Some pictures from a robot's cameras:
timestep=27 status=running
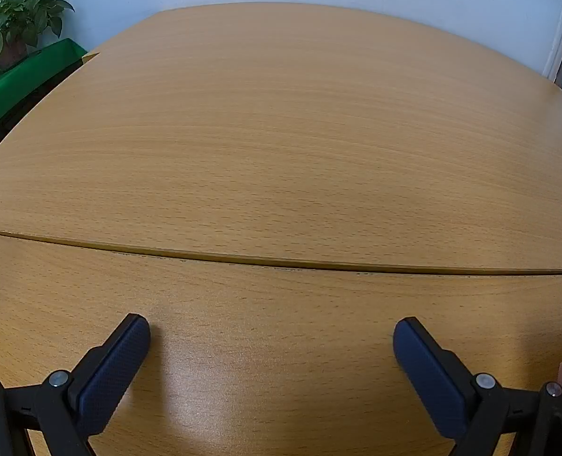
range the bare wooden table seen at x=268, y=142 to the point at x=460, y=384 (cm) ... 17
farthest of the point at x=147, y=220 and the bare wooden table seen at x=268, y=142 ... bare wooden table seen at x=268, y=142
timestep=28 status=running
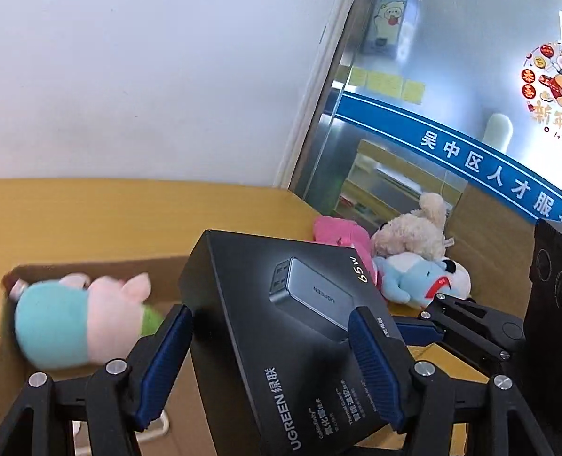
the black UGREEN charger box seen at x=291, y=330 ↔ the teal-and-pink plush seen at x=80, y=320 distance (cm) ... 25
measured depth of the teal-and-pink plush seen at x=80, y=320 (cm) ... 23
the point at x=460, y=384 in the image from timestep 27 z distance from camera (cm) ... 6
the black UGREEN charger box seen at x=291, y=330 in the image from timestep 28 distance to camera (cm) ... 10
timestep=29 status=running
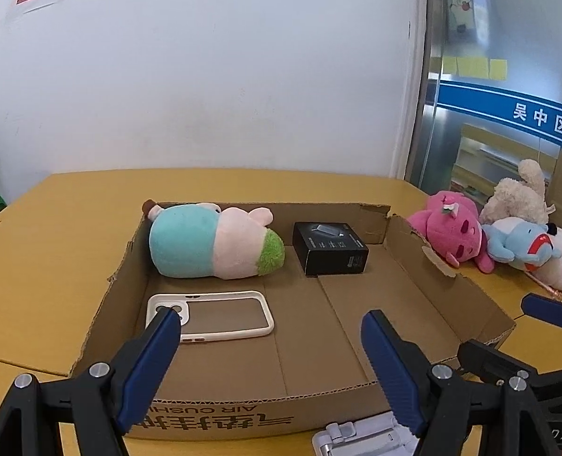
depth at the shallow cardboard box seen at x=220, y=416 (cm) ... 17
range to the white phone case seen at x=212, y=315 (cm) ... 33
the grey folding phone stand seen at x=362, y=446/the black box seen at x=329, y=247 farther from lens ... black box
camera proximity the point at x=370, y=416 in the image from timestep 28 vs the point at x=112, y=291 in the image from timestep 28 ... point at x=370, y=416 in the image from timestep 28
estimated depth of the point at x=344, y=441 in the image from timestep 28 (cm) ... 9
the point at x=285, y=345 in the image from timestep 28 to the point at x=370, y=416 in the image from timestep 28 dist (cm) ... 5
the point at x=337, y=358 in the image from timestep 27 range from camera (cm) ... 11
